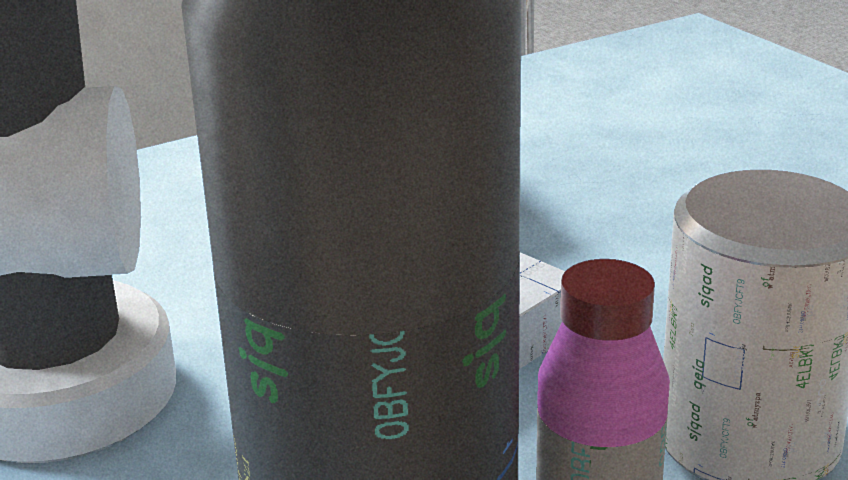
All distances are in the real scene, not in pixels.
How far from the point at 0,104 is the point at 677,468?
0.303 m

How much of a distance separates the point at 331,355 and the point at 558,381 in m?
0.110

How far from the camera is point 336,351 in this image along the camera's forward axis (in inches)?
13.48

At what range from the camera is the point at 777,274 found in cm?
46.5

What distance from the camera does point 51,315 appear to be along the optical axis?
1.758 ft

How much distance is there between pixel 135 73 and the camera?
1176 mm

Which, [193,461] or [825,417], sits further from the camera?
[193,461]

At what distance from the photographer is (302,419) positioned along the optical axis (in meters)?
0.357

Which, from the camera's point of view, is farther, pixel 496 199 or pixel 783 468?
pixel 783 468

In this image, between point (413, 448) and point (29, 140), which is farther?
point (29, 140)

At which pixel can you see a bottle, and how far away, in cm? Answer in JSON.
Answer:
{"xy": [603, 379], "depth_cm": 42.0}

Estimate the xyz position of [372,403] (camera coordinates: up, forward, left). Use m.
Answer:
(-0.044, 0.350, 0.014)

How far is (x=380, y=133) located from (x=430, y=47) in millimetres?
24

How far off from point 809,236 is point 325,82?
0.234m

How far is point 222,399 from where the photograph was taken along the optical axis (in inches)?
22.96

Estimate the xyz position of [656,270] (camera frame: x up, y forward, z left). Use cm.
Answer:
(-1.6, 67.2, -11.9)

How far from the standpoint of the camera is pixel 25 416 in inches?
20.89

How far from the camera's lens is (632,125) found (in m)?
0.834
